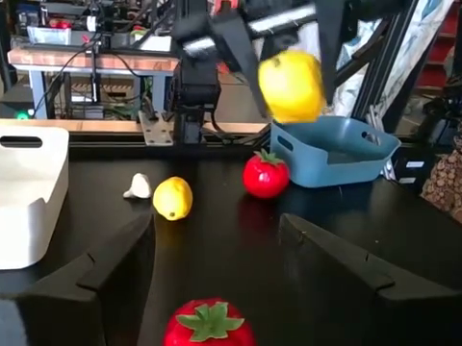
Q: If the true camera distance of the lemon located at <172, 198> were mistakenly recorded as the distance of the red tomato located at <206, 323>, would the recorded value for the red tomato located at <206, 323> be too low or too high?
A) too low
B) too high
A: B
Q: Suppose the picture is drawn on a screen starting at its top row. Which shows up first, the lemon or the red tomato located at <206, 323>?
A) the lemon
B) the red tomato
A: A
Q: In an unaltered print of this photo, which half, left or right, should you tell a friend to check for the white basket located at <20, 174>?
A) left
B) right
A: A
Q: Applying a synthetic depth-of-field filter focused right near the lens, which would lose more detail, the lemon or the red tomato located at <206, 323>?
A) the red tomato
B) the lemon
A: B
